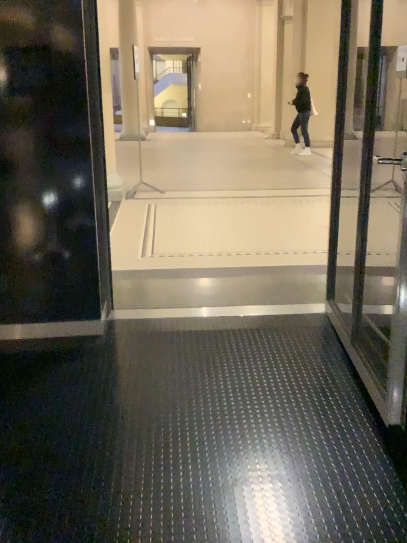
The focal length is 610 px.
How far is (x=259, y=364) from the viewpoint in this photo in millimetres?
3074

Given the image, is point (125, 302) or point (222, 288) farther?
point (222, 288)

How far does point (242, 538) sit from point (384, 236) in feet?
4.88

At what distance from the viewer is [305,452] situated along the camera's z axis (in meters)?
2.38

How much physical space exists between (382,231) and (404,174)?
696mm

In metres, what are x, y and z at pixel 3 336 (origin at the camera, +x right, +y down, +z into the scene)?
(-1.06, 0.34, 3.26)

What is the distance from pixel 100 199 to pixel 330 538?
7.28 ft

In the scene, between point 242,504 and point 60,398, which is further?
point 60,398

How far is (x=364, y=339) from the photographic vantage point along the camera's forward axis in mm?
2892

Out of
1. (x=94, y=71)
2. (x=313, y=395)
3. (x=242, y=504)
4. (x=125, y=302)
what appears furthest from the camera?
(x=125, y=302)

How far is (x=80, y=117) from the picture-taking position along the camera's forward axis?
10.5 feet

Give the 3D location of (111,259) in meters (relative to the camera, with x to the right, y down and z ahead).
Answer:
(-0.70, -0.09, 4.67)

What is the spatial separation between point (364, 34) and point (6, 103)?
5.65 feet

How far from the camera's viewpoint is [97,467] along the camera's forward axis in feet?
7.62

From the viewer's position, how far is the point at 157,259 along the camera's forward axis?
471 centimetres

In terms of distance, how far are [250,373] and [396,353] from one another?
0.88 m

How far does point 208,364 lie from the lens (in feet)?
10.1

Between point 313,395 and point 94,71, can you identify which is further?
point 94,71

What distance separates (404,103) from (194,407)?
60.1 inches

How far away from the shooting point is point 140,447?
2.44 metres

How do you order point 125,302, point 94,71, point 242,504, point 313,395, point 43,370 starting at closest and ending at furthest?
1. point 242,504
2. point 313,395
3. point 43,370
4. point 94,71
5. point 125,302

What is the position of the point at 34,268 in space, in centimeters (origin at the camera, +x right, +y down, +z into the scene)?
(-89, -2, 323)

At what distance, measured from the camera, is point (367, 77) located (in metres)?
2.63
